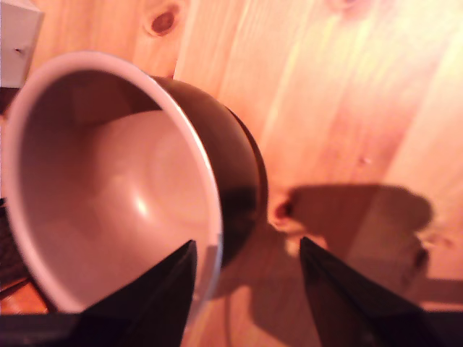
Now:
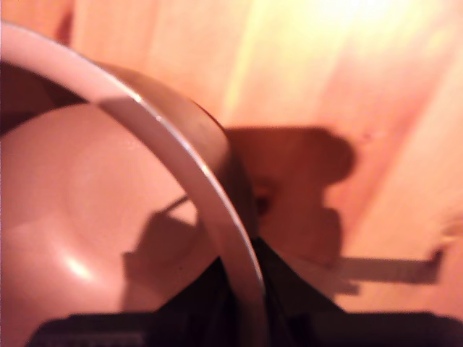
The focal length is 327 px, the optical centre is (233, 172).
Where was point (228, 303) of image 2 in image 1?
on the gripper
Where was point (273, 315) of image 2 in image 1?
on the gripper
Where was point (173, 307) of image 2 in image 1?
on the gripper
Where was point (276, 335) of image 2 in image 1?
on the gripper
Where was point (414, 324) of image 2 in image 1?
on the gripper
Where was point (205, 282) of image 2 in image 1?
on the gripper
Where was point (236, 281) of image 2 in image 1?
on the gripper
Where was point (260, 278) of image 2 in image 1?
on the gripper
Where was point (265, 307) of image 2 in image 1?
on the gripper
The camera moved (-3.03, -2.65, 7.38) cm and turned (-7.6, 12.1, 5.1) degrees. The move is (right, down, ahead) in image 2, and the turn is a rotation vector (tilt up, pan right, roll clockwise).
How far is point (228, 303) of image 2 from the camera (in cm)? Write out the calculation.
In image 1: it moves with the camera, so can't triangulate
Depth ~ 9.4 cm
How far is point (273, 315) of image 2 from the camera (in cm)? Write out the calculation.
In image 1: it moves with the camera, so can't triangulate
Depth ~ 8.9 cm
